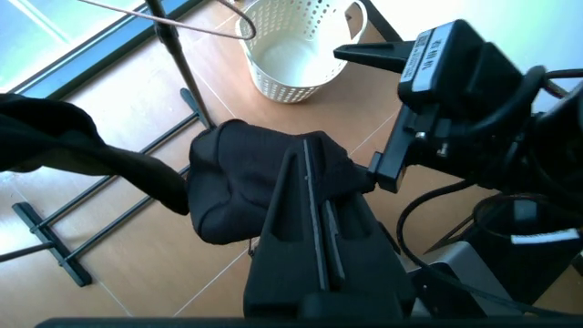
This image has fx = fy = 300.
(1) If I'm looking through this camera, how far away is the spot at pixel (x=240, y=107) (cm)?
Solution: 131.2 centimetres
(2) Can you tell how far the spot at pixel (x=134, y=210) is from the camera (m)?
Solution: 1.204 metres
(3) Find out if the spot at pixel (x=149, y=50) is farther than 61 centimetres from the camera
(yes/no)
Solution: Yes
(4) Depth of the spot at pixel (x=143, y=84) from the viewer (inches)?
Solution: 49.8 inches
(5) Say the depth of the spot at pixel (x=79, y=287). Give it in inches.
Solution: 45.6 inches
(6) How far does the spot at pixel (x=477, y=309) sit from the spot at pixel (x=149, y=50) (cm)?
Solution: 140.9 centimetres
